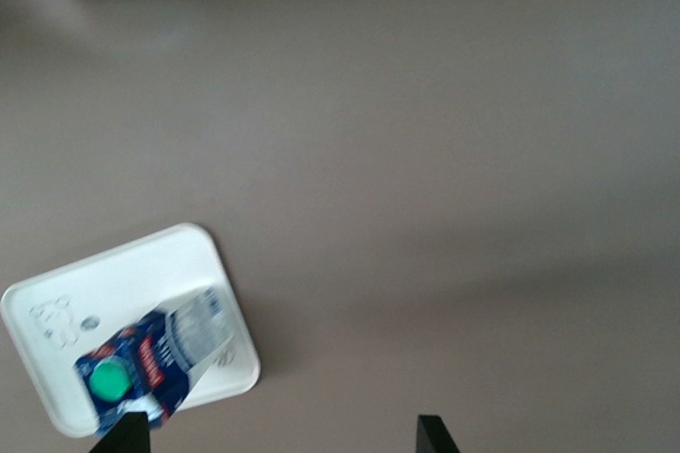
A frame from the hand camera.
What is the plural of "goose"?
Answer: Geese
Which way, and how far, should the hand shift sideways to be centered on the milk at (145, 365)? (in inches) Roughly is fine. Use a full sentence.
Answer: The lateral shift required before the jaws line up with the milk at (145, 365) is 5 inches to the left.
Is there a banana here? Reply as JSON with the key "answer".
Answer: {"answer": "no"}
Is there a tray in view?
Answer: Yes, there is a tray on the surface.
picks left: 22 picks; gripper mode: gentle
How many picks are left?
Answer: 22 picks
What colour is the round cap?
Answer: The round cap is green.
